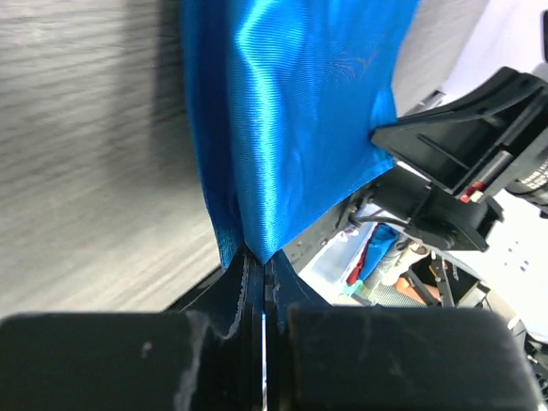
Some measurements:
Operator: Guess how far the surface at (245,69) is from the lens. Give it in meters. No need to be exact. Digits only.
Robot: 0.12
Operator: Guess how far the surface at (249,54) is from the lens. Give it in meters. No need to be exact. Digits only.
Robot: 0.13
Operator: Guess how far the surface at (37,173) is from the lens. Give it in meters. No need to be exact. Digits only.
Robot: 0.10
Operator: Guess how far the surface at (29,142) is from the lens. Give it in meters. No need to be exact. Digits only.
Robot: 0.09
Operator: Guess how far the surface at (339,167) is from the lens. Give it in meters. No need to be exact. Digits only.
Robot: 0.28
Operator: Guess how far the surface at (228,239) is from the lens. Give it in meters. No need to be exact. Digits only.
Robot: 0.14
